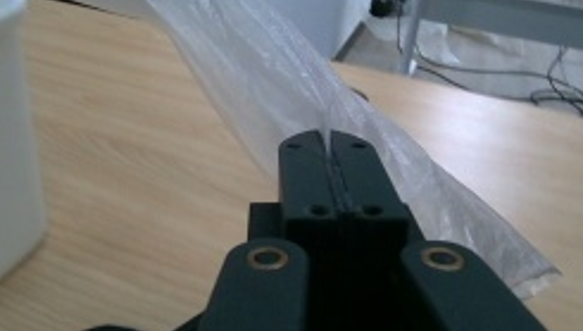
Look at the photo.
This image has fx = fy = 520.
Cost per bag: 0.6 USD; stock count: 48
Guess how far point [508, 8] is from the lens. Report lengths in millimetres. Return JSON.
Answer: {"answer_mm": 1766}
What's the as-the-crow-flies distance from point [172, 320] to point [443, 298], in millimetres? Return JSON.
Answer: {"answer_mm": 254}
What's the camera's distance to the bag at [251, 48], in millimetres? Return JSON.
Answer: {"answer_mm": 147}
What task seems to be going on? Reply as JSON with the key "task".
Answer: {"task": "handling a clear plastic bag with the gripper"}
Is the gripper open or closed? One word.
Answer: Closed
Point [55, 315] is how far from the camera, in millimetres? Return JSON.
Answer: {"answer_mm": 286}
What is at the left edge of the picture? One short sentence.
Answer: It is a smooth white object, perhaps a container, standing on the table.
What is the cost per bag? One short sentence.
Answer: The cost per bag is 0.6 USD.
